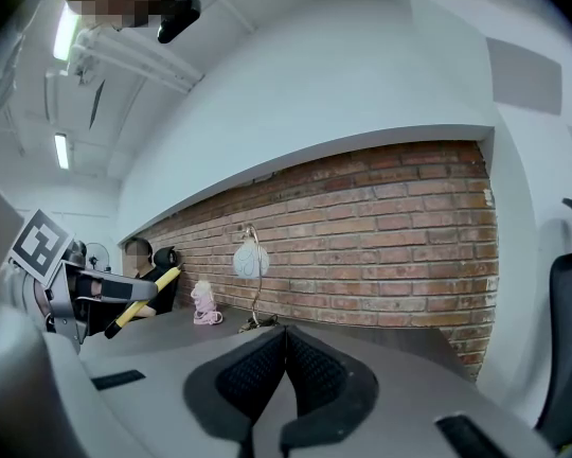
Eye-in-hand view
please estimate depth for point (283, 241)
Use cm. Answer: 70.9
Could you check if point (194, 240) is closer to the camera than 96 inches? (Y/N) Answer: Y
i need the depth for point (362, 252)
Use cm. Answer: 54.3
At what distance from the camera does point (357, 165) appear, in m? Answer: 0.585
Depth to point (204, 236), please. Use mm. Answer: 994
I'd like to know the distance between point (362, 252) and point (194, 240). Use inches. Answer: 42.0
